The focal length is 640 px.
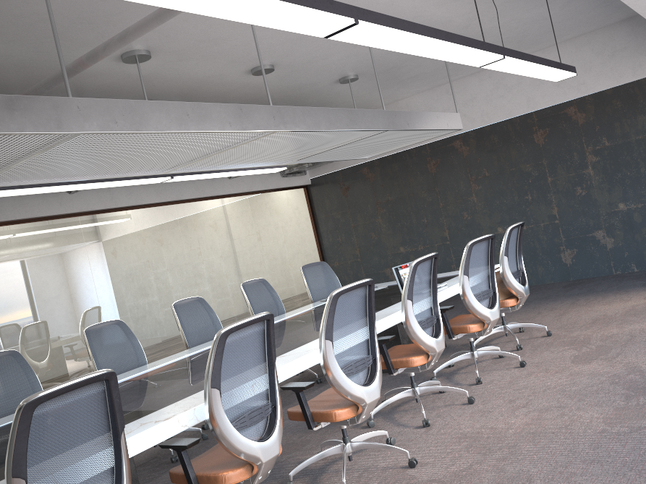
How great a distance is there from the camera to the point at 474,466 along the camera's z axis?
362 centimetres

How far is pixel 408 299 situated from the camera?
179 inches

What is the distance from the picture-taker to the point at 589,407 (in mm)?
4097

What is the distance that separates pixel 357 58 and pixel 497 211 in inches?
149

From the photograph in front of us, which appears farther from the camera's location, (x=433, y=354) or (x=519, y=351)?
(x=519, y=351)

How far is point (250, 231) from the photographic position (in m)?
10.6

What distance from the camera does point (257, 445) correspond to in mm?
3144

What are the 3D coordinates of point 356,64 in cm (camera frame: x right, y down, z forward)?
(40, -210, 758)

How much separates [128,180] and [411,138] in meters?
3.11

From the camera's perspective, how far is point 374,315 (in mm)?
3940

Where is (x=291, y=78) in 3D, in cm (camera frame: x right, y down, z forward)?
(-37, -193, 755)

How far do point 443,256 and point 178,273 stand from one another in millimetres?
4233

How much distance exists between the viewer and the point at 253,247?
10602 mm

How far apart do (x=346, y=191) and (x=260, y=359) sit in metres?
8.26

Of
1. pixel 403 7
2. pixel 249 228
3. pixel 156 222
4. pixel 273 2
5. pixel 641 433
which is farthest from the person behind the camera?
pixel 249 228

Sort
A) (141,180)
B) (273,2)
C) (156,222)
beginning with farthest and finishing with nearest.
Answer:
(156,222)
(141,180)
(273,2)

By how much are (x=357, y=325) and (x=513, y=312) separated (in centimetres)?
456

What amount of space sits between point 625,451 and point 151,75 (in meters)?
5.13

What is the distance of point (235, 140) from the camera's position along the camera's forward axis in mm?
4861

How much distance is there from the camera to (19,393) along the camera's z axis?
4831 mm

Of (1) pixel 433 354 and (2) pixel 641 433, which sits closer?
(2) pixel 641 433

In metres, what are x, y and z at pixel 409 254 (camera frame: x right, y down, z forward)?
(1.46, 0.21, 10.88)

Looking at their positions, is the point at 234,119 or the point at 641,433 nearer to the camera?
the point at 641,433
